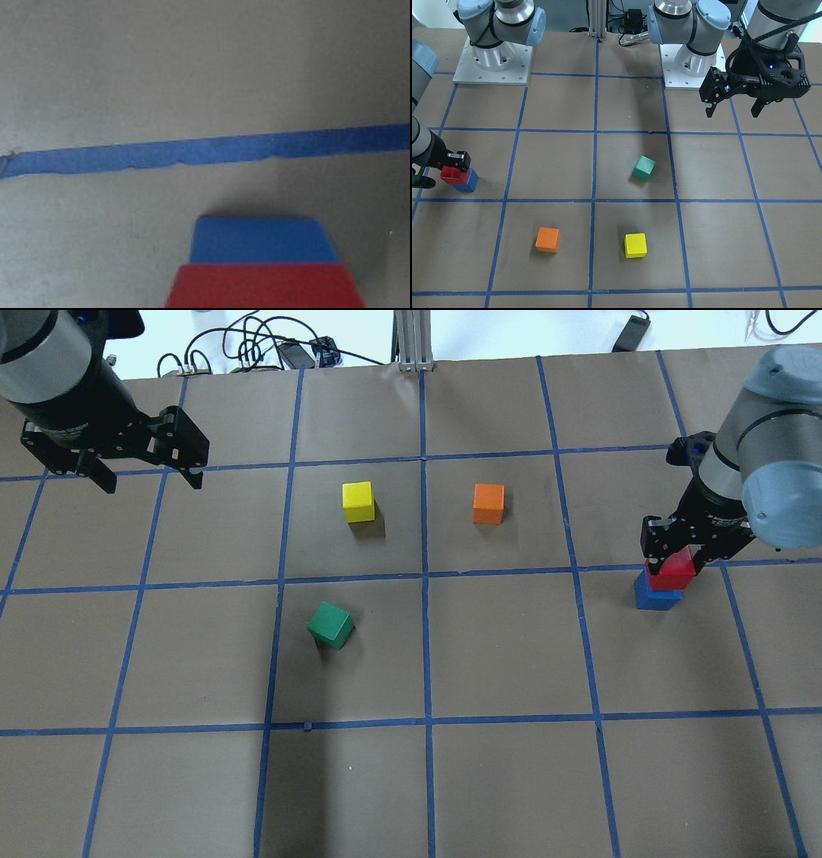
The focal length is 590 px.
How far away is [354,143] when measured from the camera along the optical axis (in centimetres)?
22.0

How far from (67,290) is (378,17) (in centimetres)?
15.7

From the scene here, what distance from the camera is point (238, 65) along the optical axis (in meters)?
0.216

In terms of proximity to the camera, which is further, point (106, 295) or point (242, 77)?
point (106, 295)

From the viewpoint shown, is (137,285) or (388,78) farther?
(137,285)

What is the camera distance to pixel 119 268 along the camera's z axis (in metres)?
0.235

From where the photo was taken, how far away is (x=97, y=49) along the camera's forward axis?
21.6 cm

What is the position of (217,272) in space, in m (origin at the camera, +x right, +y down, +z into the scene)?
(0.004, 0.034, 0.168)

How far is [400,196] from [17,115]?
0.146 metres

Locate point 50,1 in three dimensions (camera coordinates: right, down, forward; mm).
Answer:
(-54, -52, 213)

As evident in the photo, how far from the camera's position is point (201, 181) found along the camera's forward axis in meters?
0.226

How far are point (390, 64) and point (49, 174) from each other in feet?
0.432

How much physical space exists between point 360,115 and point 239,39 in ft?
0.171

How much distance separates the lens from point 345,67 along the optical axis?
0.704 feet

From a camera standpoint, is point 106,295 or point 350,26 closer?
point 350,26

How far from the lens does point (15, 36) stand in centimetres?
21.6

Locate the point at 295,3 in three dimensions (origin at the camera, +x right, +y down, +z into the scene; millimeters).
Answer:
(31, -52, 211)

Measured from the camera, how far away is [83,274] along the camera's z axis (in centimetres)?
23.6

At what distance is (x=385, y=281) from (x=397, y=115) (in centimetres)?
6.6

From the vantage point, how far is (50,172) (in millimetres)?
227

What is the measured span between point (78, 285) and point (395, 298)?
12.8 centimetres
